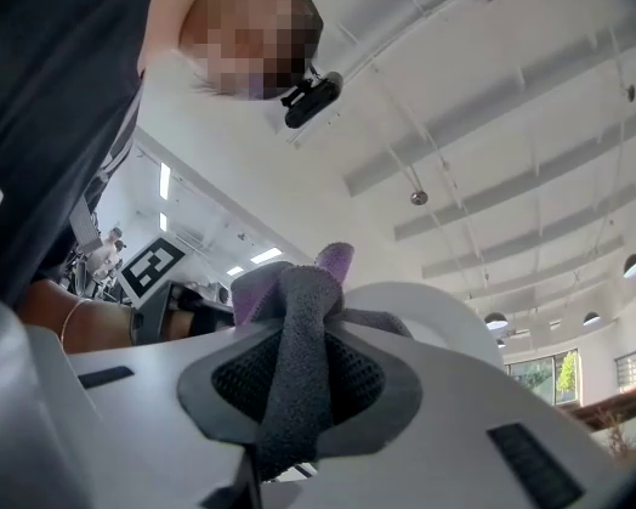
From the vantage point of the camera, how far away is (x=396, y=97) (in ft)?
5.40

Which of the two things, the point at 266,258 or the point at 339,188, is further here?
the point at 266,258

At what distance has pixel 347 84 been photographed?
1.50 metres

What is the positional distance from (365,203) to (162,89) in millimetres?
3507

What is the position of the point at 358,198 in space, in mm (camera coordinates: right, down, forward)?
(698, -935, 2996)

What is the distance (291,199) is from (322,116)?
1113 millimetres

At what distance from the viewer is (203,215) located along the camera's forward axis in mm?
4483

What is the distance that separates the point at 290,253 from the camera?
2.25m

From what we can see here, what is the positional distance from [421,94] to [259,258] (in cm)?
414.7

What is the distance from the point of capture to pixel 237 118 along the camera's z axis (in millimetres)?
1782

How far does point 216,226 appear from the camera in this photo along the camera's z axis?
481.8cm

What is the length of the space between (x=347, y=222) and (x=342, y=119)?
1510 millimetres

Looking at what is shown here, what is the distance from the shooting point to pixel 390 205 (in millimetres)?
3229

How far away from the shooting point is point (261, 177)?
6.312ft

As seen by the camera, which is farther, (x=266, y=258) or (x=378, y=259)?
(x=266, y=258)

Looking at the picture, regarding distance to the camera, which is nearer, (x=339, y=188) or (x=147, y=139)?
(x=147, y=139)

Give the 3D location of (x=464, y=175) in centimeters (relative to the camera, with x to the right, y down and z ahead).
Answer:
(231.8, -115.9, 232.0)
